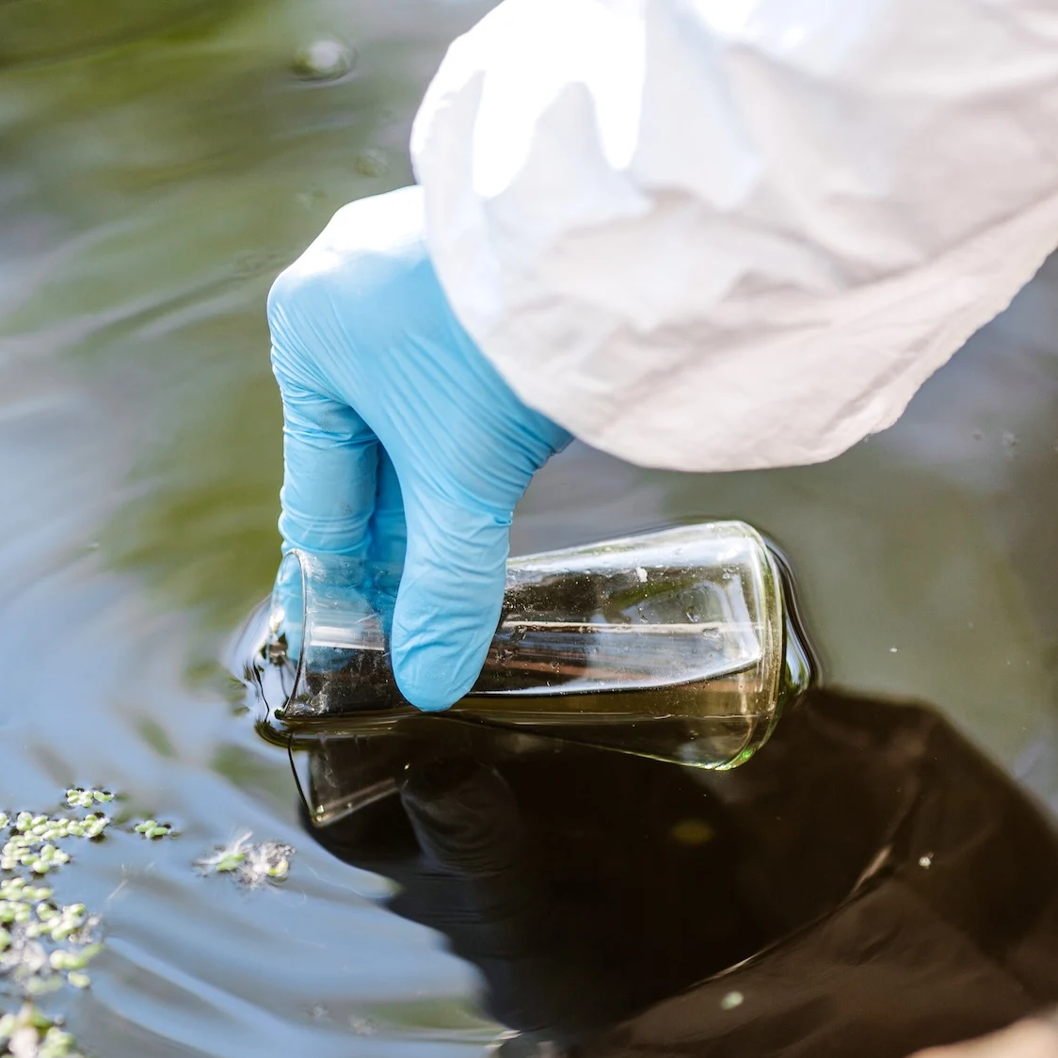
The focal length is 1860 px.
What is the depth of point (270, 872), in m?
0.413
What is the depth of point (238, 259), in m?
0.536
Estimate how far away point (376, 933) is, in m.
0.405
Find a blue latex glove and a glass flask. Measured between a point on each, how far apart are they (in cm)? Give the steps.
Blue latex glove: pixel (399, 438), depth ≈ 41.4 cm
Glass flask: pixel (553, 647), depth ≈ 44.1 cm
Gap in the image plane ≈ 6.0 cm
Depth gap = 44.1 − 41.4 = 2.7 cm
Straight-line distance = √(gap in the image plane² + depth gap²) = √(6.0² + 2.7²) = 6.6 cm
